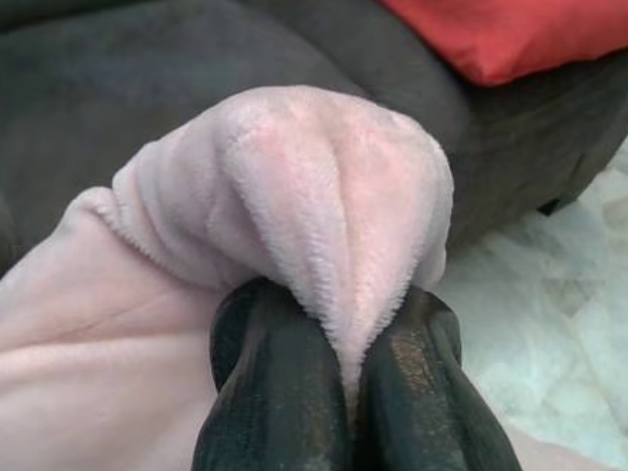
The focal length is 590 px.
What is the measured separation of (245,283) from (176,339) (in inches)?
1.11

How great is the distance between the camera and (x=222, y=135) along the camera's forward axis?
8.6cm

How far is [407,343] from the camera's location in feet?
0.221

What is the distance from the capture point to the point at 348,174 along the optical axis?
0.274 feet

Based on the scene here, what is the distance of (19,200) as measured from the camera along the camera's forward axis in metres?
0.555

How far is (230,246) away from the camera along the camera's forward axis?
0.085 m

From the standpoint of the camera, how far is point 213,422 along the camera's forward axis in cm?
6.2

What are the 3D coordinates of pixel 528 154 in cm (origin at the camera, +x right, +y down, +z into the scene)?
(32.9, -12.5, 91.6)

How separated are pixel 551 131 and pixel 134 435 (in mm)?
930

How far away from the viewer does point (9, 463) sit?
9.9 cm

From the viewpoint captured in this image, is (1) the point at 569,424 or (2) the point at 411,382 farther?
(1) the point at 569,424

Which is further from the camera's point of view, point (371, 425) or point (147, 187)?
point (147, 187)

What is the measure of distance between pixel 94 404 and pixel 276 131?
6.2 cm

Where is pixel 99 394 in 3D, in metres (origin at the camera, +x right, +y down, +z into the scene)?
(-0.040, 0.030, 0.106)

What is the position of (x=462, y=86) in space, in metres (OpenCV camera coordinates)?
(0.203, -0.205, 0.820)

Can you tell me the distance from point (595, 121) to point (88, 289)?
105.0 cm

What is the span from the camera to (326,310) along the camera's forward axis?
0.231 feet

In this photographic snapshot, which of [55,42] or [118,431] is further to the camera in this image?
[55,42]

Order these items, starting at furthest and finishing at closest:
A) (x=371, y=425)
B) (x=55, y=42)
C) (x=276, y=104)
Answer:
(x=55, y=42), (x=276, y=104), (x=371, y=425)

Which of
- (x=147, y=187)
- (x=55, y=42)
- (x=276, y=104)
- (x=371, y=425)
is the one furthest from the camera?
(x=55, y=42)

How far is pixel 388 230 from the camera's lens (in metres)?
0.080

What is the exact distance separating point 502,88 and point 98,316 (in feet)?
2.657

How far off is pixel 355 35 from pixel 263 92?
0.817 m
